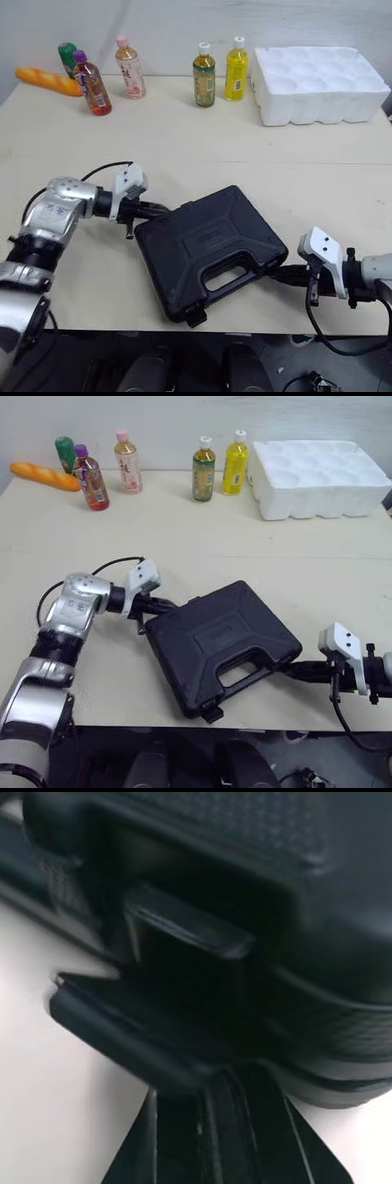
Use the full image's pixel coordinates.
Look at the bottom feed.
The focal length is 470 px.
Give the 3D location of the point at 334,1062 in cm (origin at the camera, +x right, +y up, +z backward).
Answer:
(1.9, -1.0, -6.4)

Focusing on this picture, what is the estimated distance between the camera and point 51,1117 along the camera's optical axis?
9.8 centimetres

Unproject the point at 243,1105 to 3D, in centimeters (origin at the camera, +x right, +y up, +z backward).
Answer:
(0.7, -1.6, -6.5)

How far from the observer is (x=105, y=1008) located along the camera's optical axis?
63 mm

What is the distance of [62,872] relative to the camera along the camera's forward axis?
2.44 inches

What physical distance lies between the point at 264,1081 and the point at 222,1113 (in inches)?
0.40

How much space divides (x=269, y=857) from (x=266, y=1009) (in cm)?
1.9

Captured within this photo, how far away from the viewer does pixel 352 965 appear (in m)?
0.050

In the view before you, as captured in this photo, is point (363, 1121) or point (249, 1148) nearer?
point (249, 1148)

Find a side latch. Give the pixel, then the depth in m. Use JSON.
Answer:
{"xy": [127, 1029], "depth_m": 0.063}

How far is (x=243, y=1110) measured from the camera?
0.211ft

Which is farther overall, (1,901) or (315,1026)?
(1,901)

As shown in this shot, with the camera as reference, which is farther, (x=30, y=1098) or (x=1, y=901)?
(x=1, y=901)

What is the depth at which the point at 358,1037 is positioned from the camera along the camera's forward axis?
57mm

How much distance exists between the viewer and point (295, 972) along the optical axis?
0.053 m

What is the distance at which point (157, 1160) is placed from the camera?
0.192 feet

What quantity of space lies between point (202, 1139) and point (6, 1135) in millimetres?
57

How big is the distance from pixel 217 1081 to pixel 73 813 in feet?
0.130
